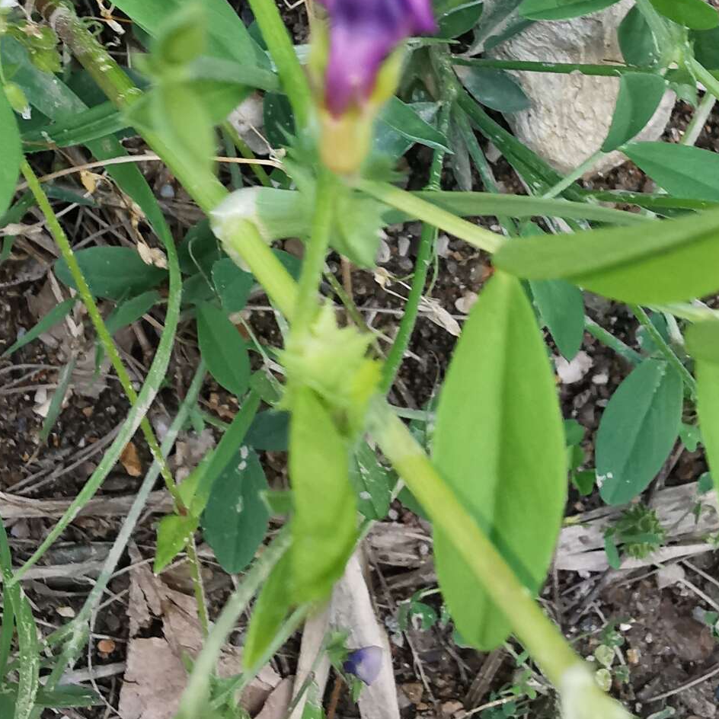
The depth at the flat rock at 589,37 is 19.8 cm.
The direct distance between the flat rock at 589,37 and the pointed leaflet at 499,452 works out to 9.2 cm.
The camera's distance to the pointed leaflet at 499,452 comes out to 11.7 cm.
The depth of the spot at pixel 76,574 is 21.3 cm.
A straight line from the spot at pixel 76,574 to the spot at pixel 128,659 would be 1.8 cm long.
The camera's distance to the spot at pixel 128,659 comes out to 22.2 cm.
